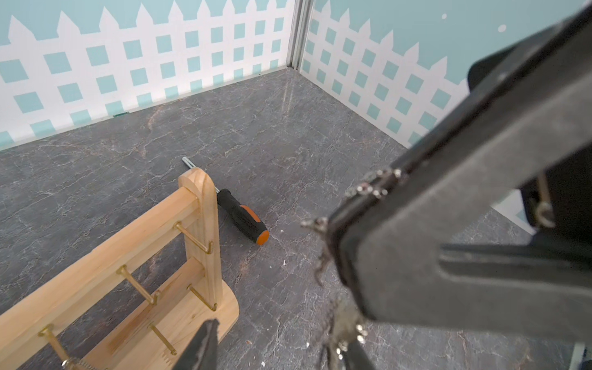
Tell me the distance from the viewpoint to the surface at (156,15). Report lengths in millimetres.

485

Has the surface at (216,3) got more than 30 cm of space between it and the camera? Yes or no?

yes

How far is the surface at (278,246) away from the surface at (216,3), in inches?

19.2

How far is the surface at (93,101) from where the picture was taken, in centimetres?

48.3

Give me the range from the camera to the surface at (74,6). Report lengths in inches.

15.4

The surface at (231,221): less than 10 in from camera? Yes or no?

no

